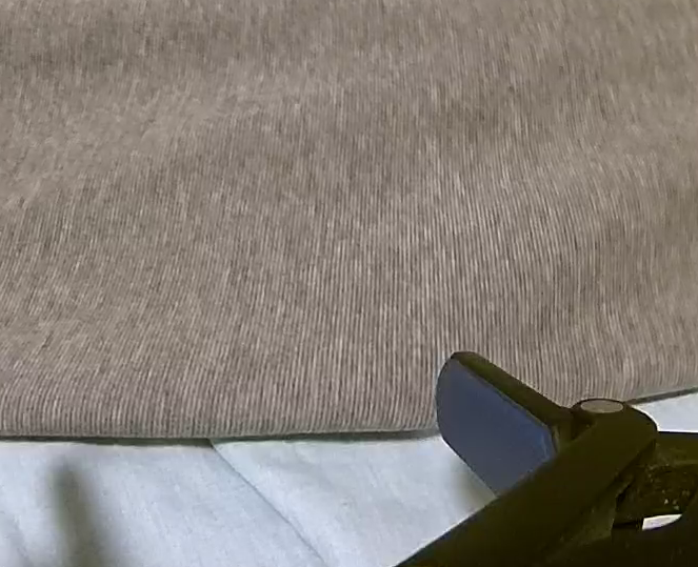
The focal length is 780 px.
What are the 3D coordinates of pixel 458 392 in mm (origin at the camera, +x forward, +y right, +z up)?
(126, 18, -18)

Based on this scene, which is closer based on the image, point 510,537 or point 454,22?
point 510,537

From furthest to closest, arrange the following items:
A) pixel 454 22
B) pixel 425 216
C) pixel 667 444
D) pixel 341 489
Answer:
1. pixel 454 22
2. pixel 425 216
3. pixel 341 489
4. pixel 667 444

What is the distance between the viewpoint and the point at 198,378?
0.623 feet

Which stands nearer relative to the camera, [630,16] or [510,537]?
[510,537]

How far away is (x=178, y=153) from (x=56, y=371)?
0.075 m

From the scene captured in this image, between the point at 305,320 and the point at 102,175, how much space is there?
0.243ft

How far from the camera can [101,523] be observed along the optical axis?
0.171 m

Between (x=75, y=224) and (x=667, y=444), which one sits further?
(x=75, y=224)

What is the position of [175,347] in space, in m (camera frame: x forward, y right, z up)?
(0.193, -0.043, -0.016)

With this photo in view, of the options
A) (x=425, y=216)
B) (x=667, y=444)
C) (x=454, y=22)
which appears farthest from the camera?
(x=454, y=22)

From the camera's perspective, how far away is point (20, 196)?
0.693 ft

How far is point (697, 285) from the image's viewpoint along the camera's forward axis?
0.729 ft

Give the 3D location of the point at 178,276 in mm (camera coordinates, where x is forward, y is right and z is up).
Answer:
(202, -44, 2)

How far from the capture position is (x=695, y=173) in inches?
9.50

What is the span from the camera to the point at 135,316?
0.643ft

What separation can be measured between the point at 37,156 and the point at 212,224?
5.7 centimetres

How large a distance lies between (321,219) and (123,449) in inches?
3.19

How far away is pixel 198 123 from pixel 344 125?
0.145 feet

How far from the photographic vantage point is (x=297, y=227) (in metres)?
0.213

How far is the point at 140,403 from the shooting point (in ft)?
0.607

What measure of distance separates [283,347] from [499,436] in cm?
9.0

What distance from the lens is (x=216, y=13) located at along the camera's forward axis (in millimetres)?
245
